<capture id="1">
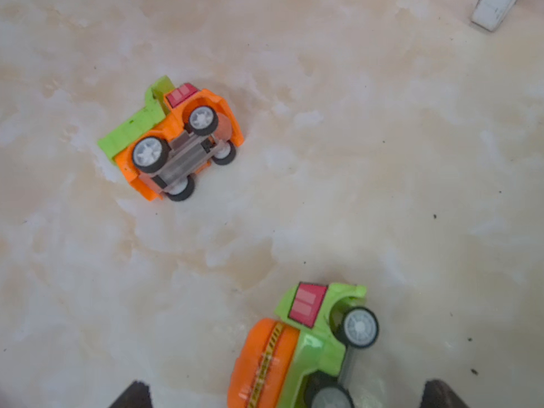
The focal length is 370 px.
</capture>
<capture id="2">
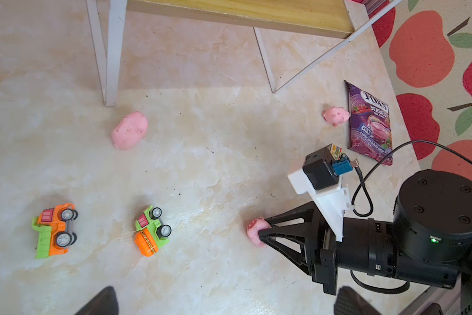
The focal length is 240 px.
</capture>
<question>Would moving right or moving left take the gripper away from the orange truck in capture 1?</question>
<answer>Right</answer>
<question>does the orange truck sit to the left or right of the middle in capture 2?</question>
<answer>Left</answer>
